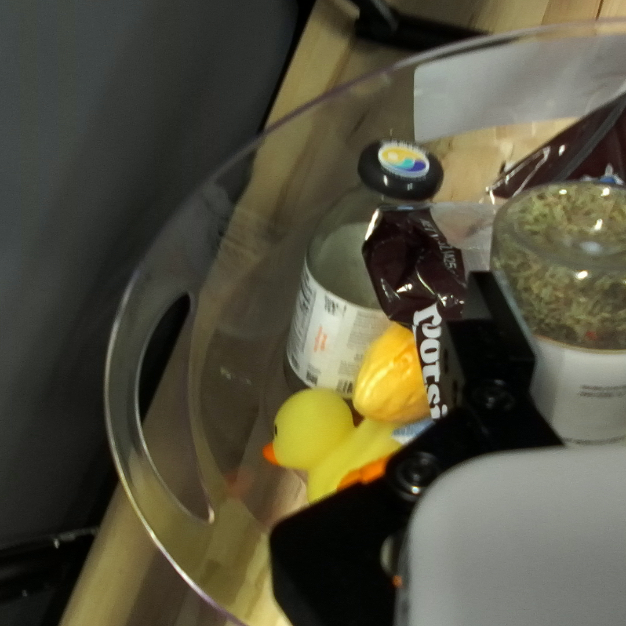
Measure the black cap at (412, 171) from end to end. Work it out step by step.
Real size: about 4.1 cm
Edge pixels: (358, 162), (442, 177)
Size in pixels = sqrt((442 - 358)^2 + (177 - 162)^2) = 85 px
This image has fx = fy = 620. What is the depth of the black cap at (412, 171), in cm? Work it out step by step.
Depth = focal length * real size / size in pixels = 620 * 4.1 / 85 = 29.9 cm
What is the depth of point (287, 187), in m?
0.295
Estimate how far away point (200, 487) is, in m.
0.473
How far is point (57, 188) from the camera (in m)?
0.343
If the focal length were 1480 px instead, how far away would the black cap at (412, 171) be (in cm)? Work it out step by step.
Depth = focal length * real size / size in pixels = 1480 * 4.1 / 85 = 71.4 cm
